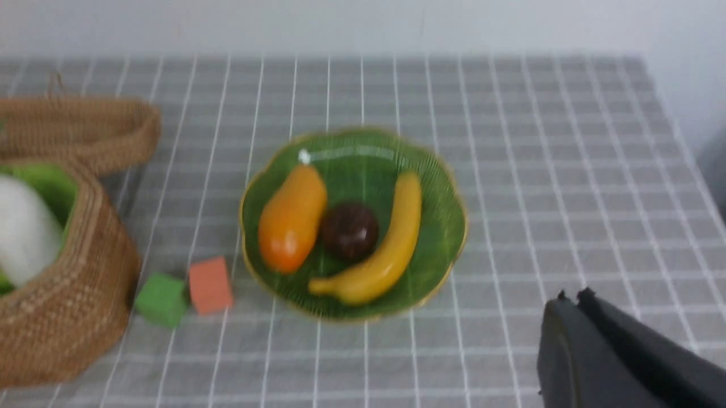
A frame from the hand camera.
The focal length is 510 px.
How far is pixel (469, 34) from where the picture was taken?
74.8 centimeters
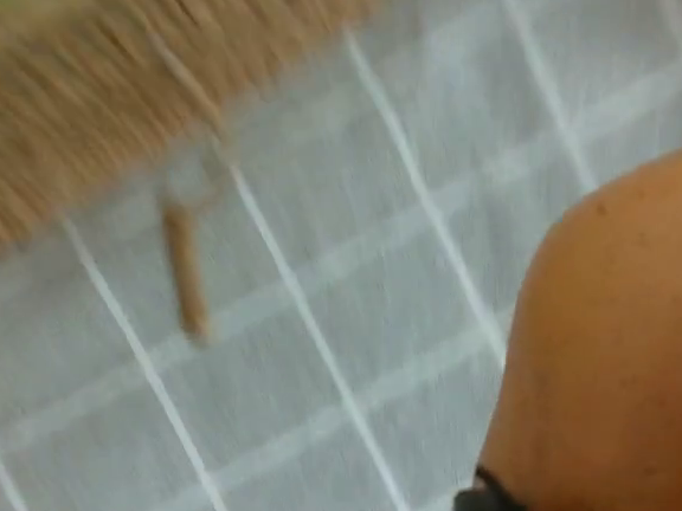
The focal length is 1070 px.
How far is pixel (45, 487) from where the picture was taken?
32.4 centimeters
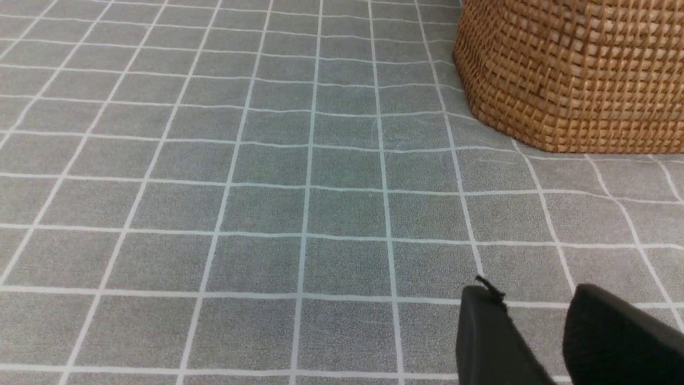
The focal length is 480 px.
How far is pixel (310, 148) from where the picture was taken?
32.4 centimeters
